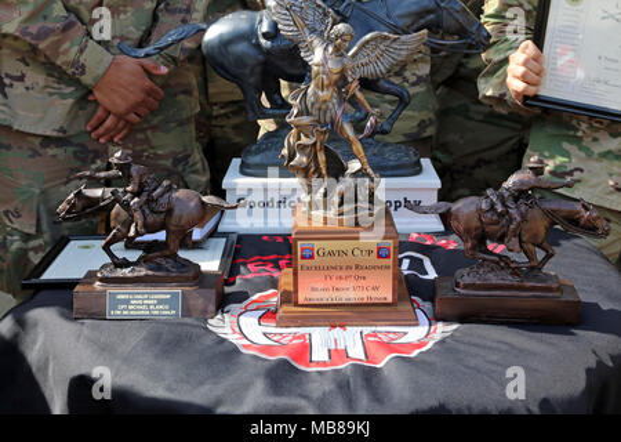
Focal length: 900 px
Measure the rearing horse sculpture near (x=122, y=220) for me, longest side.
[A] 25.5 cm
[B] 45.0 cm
[A]
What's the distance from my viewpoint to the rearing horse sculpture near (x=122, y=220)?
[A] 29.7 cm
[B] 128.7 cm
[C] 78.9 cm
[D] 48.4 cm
[B]
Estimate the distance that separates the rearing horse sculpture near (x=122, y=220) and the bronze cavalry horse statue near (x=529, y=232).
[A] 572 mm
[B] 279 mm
[A]
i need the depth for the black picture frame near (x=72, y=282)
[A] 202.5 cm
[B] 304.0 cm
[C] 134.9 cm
[C]
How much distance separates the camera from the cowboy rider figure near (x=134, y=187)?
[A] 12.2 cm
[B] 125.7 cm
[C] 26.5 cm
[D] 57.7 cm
[B]
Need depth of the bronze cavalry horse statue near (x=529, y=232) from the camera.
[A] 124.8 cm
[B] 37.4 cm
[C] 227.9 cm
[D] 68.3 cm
[A]
